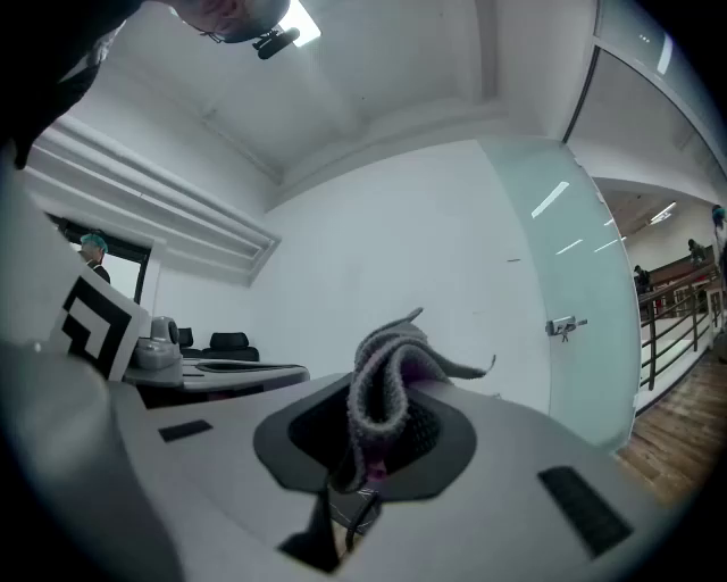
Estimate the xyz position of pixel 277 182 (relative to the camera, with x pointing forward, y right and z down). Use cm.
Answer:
(206.3, -127.2, -152.1)

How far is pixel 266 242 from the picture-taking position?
1594 mm

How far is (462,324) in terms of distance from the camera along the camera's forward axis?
89.1 cm

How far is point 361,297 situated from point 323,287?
34.1cm

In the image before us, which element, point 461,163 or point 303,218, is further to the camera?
point 303,218

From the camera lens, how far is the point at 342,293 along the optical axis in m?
1.226

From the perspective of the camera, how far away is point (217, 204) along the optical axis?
888 millimetres

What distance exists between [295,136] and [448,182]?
1.996 meters

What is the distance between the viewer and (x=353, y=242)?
4.167 ft

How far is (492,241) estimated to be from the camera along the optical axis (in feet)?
2.957

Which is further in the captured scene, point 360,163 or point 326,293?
point 360,163

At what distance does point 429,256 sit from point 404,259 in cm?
16.2

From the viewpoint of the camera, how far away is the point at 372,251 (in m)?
1.197

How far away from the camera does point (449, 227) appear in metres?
1.020

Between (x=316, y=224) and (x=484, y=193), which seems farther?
(x=316, y=224)

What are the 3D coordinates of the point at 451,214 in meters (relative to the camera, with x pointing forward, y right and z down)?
(1.027, 0.566, -0.499)

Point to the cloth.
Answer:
(386,376)

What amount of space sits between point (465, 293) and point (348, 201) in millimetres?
1155
